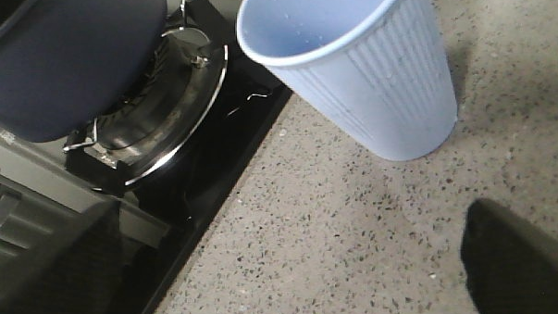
**Looking at this frame, should the TCP go left to align with the cup seen at x=337, y=15?**
Nope.

**on the wrist cam picture how far up or down is the cup seen at x=337, y=15 from where the fingers aim**
Up 36 mm.

**How far ahead along the tool axis is the cup seen at x=337, y=15 from the TCP?**
~127 mm.

